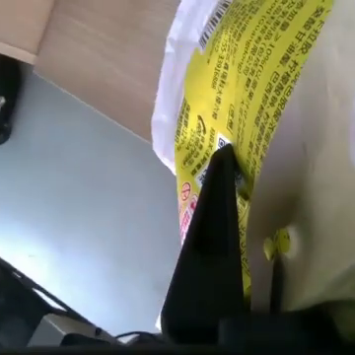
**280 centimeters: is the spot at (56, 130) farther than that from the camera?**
no

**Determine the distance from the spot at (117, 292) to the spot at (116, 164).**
60 centimeters

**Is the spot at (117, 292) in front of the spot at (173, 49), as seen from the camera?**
no

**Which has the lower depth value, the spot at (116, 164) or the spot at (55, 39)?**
the spot at (55, 39)

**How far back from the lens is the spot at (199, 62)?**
15 centimeters

